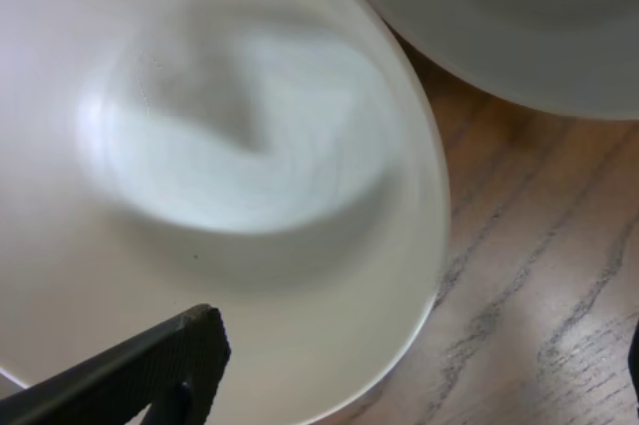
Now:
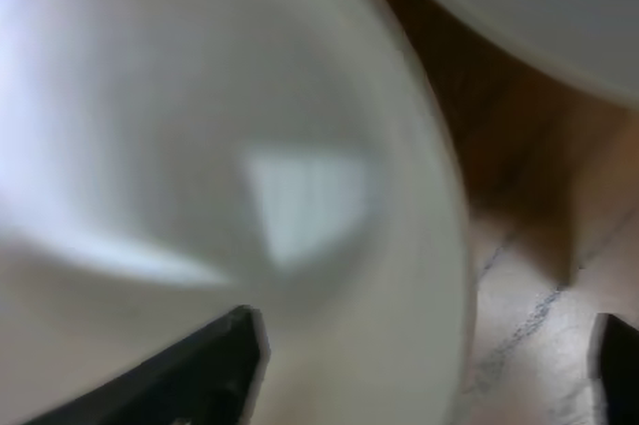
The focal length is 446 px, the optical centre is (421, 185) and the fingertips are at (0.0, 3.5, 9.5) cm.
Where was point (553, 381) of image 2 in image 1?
[538, 328]
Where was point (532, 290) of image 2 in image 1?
[516, 254]
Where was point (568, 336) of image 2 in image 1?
[547, 290]
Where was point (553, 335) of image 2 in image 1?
[535, 290]
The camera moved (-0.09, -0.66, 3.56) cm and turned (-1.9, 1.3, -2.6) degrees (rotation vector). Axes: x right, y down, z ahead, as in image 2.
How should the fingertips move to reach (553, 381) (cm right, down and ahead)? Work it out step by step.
Same point in image 1: (538, 328)
Lens distortion: small
Corrected for the turn = (538, 328) rotated by (1.9, -1.3, 2.6) degrees = (520, 316)
Disparity in y = 316 - 381 = -65 px
Pixels from centre = 316 - 185 = 131 px
Depth = (focal length · move down - pixels from centre · move ahead) / disparity = (446 · (-0.66) - 131 · 3.56) / (-65) = (-294.36 - 466.36) / (-65) = -760.72 / (-65) = 11.7 cm
Right of the camera = (x - centre x) · depth / focal length = (553 - 421) · 11.7 / 446 = 3.5 cm
Down from the camera = (y - centre y) · depth / focal length = (381 - 185) · 11.7 / 446 = 5.1 cm
From the fingertips = (right, down, depth) - fingertips = (3.5, 5.1, 11.7) - (0.0, 3.5, 9.5) = (3.5, 1.6, 2.2) cm
If I closed now, would that point be between the fingertips? no
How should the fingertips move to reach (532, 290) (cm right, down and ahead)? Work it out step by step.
Same point in image 1: (516, 254)
Lens distortion: small
Corrected for the turn = (516, 254) rotated by (1.9, -1.3, 2.6) degrees = (502, 243)
Disparity in y = 243 - 290 = -47 px
Pixels from centre = 243 - 185 = 58 px
Depth = (focal length · move down - pixels from centre · move ahead) / disparity = (446 · (-0.66) - 58 · 3.56) / (-47) = (-294.36 - 206.48) / (-47) = -500.84 / (-47) = 10.7 cm
Right of the camera = (x - centre x) · depth / focal length = (532 - 421) · 10.7 / 446 = 2.7 cm
Down from the camera = (y - centre y) · depth / focal length = (290 - 185) · 10.7 / 446 = 2.5 cm
From the fingertips = (right, down, depth) - fingertips = (2.7, 2.5, 10.7) - (0.0, 3.5, 9.5) = (2.7, -1.0, 1.2) cm
If I closed now, would that point be between the fingertips? maybe
